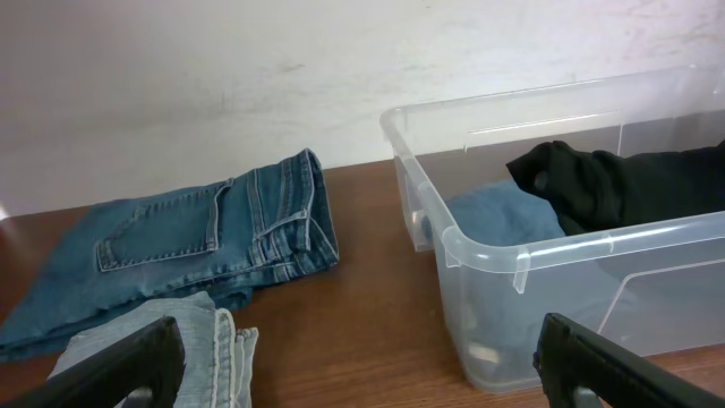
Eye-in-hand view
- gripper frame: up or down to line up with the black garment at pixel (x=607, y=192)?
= down
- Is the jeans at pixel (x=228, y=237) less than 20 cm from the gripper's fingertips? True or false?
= false
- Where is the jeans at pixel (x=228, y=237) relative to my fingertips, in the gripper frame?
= left 14.4 cm, then down 13.0 cm, then forward 26.3 cm
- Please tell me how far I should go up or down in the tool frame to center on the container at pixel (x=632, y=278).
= down 5.0 cm
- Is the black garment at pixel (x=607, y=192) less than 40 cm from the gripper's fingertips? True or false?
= true
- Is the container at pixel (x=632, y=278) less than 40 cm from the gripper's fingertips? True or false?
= true
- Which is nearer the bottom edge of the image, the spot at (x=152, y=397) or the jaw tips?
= the spot at (x=152, y=397)
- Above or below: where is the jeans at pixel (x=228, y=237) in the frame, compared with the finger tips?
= above
